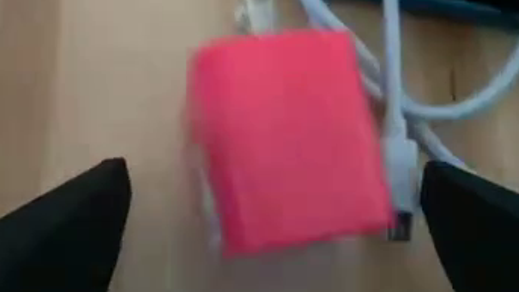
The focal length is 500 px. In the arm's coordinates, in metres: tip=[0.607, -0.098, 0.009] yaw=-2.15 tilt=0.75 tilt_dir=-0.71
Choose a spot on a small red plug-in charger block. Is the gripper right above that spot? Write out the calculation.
Small red plug-in charger block: at (289, 138)
Where the gripper would land: (279, 183)
Gap right in the picture ≈ -0.001 m
Gap up in the picture ≈ 0.005 m
Picture right, in the arm's axes = (cos(yaw), sin(yaw)) = (cos(-2.15), sin(-2.15)) = (-0.547, -0.837)
Picture up, in the arm's axes = (-sin(yaw), cos(yaw)) = (0.837, -0.547)
Move = gap right × picture right + gap up × picture up = -0.001 × (-0.547, -0.837) + 0.005 × (0.837, -0.547) = (0.005, -0.002) m
Goal = tip + move = (0.607, -0.098) + (0.005, -0.002) = (0.612, -0.100) m
Distance to move = √(0.005² + (-0.002)²) = 0.005 m
Lined up (within 0.02 m)? 0.005 < 0.02, so yes
